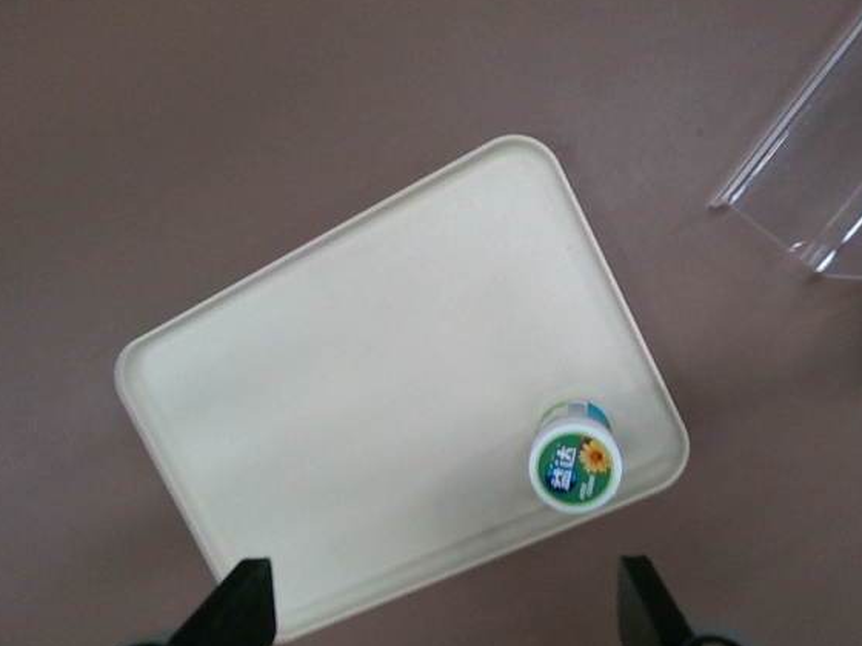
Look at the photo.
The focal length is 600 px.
[request] From fingertips to the tray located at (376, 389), what's the distance?
[A] 530 mm
[B] 283 mm
[C] 151 mm
[D] 81 mm
[reply] [B]
